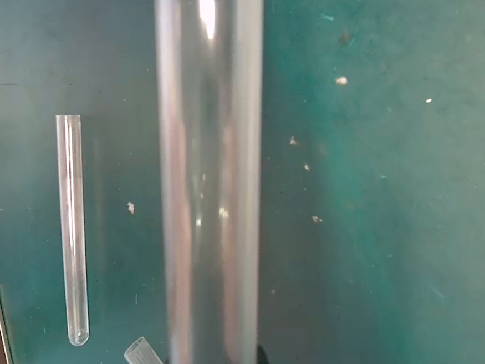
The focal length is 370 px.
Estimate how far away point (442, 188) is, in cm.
13.2
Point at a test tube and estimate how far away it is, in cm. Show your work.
Position in the image: (68, 124)
Endpoints: (68, 115), (78, 346)
Apparent size = sqrt((78 - 68)**2 + (346 - 115)**2) = 231 px
Physical size ~ 15.0 cm
Distance = focal length * physical size / apparent size = 370 * 15.0 / 231 = 24.0 cm
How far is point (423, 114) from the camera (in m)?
0.134
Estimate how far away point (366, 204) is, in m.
0.148
